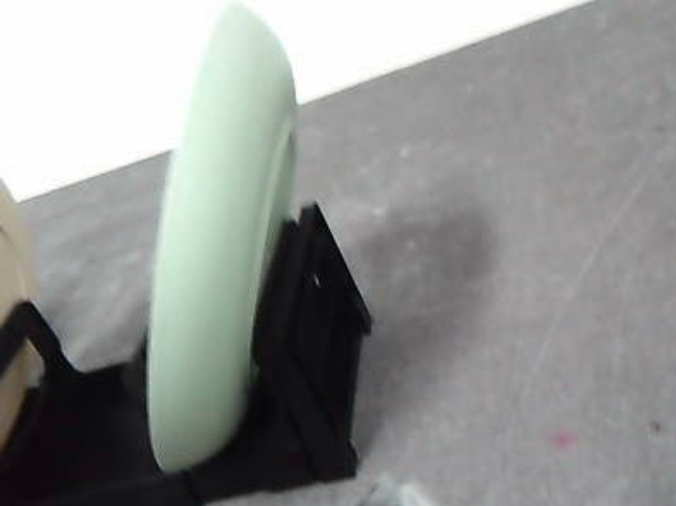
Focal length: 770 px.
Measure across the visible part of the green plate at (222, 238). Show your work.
True span ~ 18.1 cm
Edges: (182, 470), (257, 18)
Span in the image = sqrt((257 - 182)**2 + (470 - 18)**2) = 458 px
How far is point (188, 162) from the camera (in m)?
0.249
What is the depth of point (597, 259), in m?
0.408
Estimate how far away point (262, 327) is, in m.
0.303
